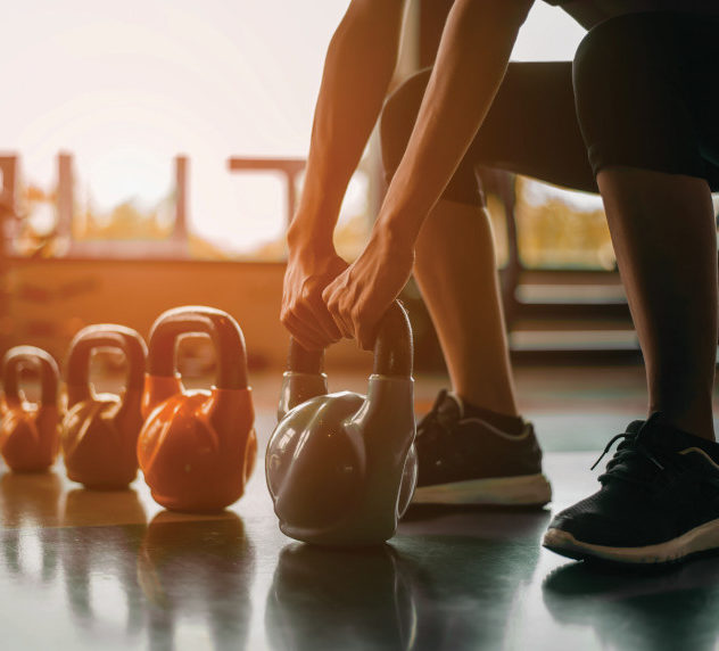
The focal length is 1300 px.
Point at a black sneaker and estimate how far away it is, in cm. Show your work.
Pixel: (476, 460)
Endpoints: (415, 439), (551, 488)
Span in the image = √((551 − 415)² + (488 − 439)²) = 145 px
Actual span ≈ 18.9 cm
Distance from the camera = focal length × actual span / span in the image = 1300 × 18.9 / 145 = 169.4 cm
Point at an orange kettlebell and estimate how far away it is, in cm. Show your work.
Pixel: (197, 420)
Endpoints: (197, 306), (197, 511)
Span in the image = 511 − 306 = 205 px
Actual span ≈ 26.1 cm
Distance from the camera = focal length × actual span / span in the image = 1300 × 26.1 / 205 = 165.5 cm
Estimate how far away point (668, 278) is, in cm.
142.8
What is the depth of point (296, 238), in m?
1.56
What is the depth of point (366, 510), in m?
1.41
